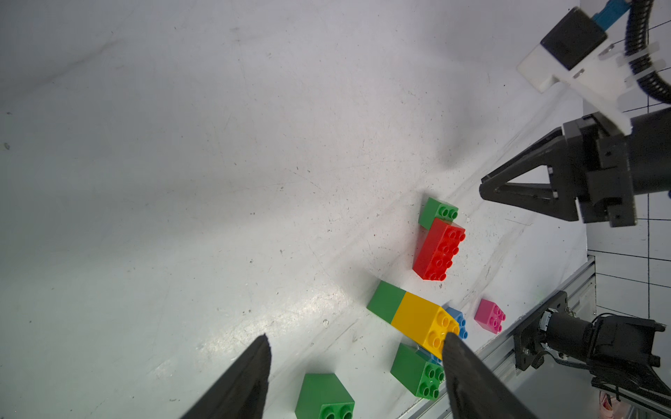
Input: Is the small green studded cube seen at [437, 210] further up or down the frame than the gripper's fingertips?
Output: up
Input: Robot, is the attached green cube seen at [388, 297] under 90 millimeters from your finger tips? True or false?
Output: false
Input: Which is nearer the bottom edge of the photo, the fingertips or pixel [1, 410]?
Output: pixel [1, 410]
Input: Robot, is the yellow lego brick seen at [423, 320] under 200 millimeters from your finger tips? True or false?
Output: true
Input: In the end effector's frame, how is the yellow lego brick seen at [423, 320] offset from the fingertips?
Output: right: 61 millimeters, down: 71 millimeters, forward: 69 millimeters
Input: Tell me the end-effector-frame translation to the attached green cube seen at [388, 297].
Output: right: 40 millimeters, down: 85 millimeters, forward: 106 millimeters
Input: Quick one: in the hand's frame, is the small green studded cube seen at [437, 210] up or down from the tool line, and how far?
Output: down: 31 millimeters
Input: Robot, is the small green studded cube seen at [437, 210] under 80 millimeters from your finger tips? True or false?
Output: false
